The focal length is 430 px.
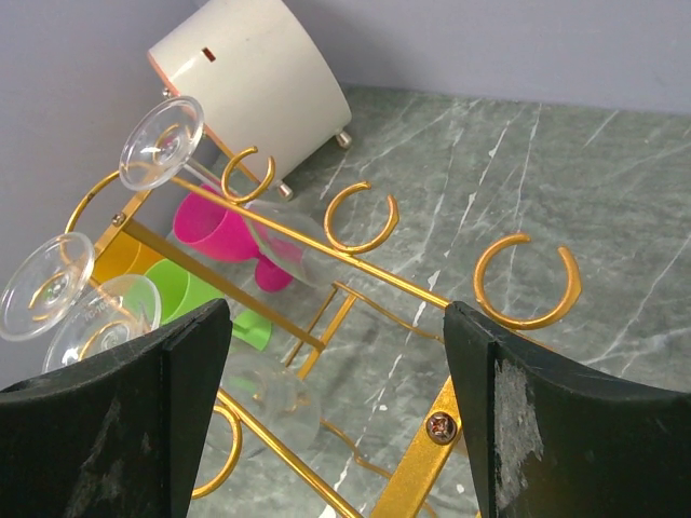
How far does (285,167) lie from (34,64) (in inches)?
14.55

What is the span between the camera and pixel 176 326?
0.363ft

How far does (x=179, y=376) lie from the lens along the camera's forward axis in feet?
0.334

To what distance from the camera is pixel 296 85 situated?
20.98 inches

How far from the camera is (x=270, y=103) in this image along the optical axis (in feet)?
1.738

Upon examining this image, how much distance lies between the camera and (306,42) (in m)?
0.510

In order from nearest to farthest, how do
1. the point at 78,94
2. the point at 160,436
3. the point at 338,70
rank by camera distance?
the point at 160,436 < the point at 78,94 < the point at 338,70

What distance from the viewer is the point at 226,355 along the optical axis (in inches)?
5.54

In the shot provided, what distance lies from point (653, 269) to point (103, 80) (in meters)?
0.783

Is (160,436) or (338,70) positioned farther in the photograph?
(338,70)

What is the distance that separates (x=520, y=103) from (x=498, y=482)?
0.589 m

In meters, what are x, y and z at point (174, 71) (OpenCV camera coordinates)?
(-0.213, -0.219, 0.500)

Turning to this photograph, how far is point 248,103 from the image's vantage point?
1.701ft

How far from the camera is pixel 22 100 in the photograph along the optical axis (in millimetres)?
580

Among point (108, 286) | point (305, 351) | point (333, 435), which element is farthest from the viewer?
point (305, 351)

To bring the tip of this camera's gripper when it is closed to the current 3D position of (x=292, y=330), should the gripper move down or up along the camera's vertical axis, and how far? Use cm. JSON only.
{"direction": "down", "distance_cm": 6.1}

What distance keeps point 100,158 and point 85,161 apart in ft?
0.076

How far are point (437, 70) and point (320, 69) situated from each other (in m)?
0.189

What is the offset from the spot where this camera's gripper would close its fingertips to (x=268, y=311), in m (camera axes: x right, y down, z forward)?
(-0.078, 0.036, 0.255)

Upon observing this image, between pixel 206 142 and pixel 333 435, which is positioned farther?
pixel 206 142

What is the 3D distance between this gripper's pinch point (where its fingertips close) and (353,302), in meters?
0.362

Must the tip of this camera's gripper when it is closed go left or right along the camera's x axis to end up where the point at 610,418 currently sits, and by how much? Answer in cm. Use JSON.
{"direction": "right", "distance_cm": 3.7}

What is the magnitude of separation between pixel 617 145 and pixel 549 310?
0.730ft

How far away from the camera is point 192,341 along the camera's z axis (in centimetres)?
11.0

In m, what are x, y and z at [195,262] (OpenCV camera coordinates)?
(-0.119, 0.005, 0.319)

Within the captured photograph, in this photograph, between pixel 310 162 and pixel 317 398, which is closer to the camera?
pixel 317 398

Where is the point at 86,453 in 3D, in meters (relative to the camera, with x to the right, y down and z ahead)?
(-0.042, 0.031, 0.065)
